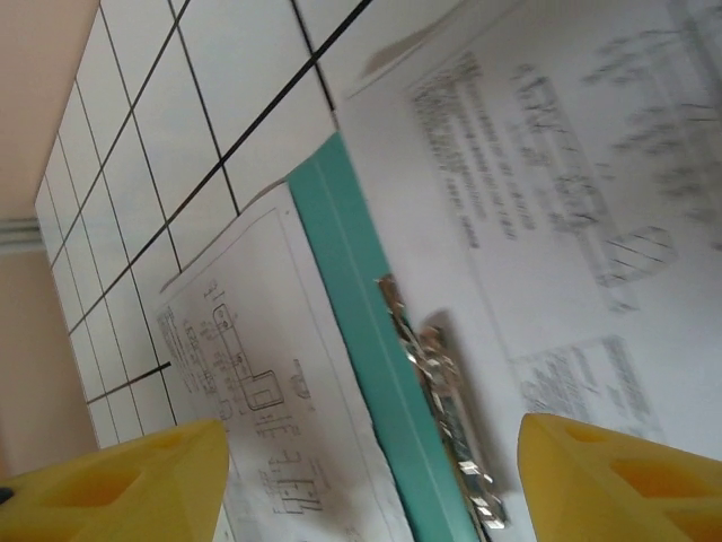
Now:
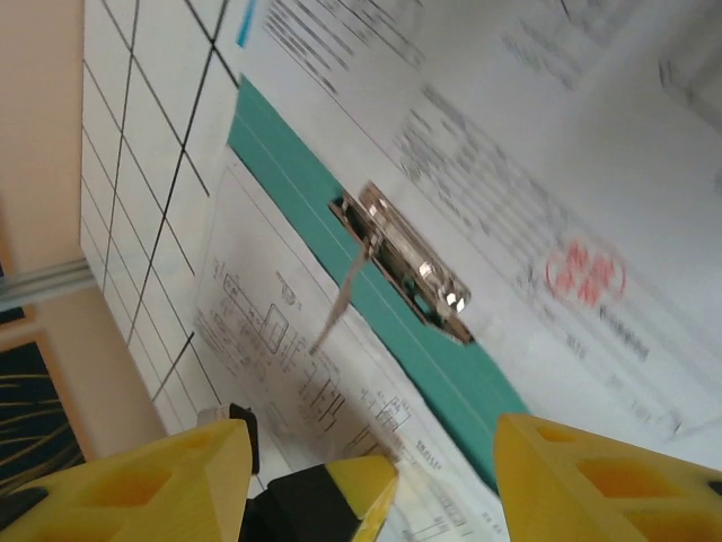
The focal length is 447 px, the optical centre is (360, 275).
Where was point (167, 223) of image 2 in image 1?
[168, 234]
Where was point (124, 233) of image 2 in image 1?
[101, 217]
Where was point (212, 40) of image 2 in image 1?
[314, 54]
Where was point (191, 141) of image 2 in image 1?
[235, 158]
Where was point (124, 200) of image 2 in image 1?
[112, 183]
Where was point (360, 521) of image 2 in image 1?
out of view
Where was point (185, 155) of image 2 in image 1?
[222, 170]
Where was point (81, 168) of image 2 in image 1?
[60, 124]
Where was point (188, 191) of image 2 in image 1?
[213, 213]
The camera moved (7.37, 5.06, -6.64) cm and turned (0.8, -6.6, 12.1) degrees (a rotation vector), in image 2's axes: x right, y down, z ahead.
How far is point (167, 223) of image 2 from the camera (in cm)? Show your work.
Same point in image 1: (168, 234)
Lens distortion: small
Corrected for the turn = (168, 234) rotated by (-0.8, 6.6, -12.1) degrees = (223, 276)
Parallax in x = 223 − 167 = 56 px
Pixels from centre = 223 − 360 = -137 px
Depth = (focal length × move right − pixels from centre × move ahead) / parallax = (447 × 7.37 − (-137) × (-6.64)) / 56 = (3294.39 − 909.68) / 56 = 2384.71 / 56 = 42.6 cm
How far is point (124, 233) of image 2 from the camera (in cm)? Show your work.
Same point in image 1: (101, 217)
Lens distortion: small
Corrected for the turn = (101, 217) rotated by (-0.8, 6.6, -12.1) degrees = (160, 274)
Parallax in y = 274 − 233 = 41 px
Pixels from centre = 274 − 275 = -1 px
Depth = (focal length × move down − pixels from centre × move ahead) / parallax = (447 × 5.06 − (-1) × (-6.64)) / 41 = (2261.82 − 6.64) / 41 = 2255.18 / 41 = 55.0 cm
